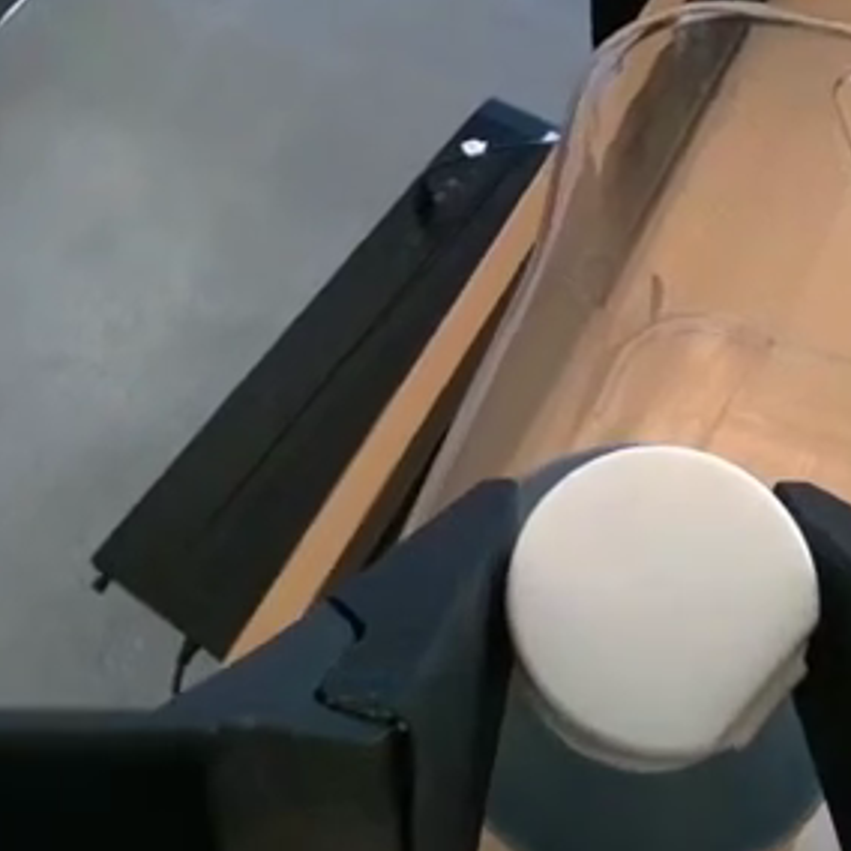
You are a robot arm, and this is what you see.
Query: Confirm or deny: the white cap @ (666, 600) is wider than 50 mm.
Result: No.
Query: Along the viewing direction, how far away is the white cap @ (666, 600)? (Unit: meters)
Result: About 0.087 m.
